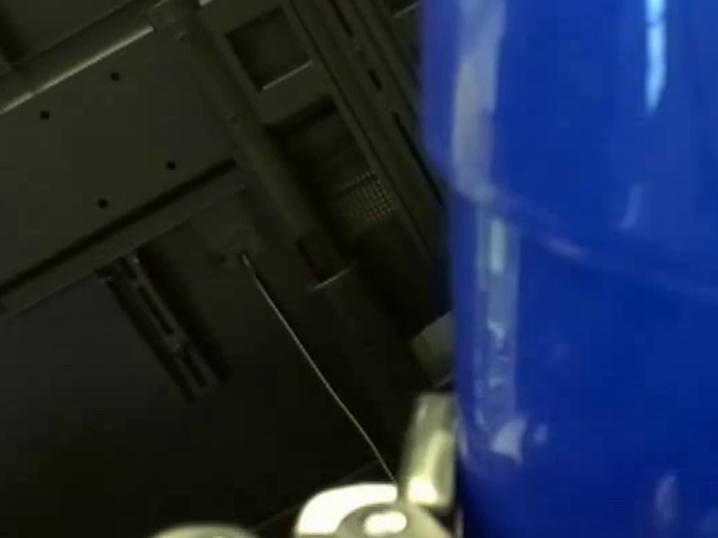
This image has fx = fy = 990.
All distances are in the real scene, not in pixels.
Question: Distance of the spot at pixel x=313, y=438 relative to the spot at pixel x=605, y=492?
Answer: In the real scene, the spot at pixel x=605, y=492 and the spot at pixel x=313, y=438 are separated by 100.7 cm, point to point.

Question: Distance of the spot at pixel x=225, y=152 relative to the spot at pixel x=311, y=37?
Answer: In the real scene, the spot at pixel x=311, y=37 and the spot at pixel x=225, y=152 are separated by 14.6 cm, point to point.

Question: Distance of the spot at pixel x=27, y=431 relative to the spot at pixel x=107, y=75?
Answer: In the real scene, the spot at pixel x=107, y=75 and the spot at pixel x=27, y=431 are separated by 38.6 cm, point to point.

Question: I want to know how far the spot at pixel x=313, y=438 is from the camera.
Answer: The estimated depth of the spot at pixel x=313, y=438 from the camera is 109.7 cm.

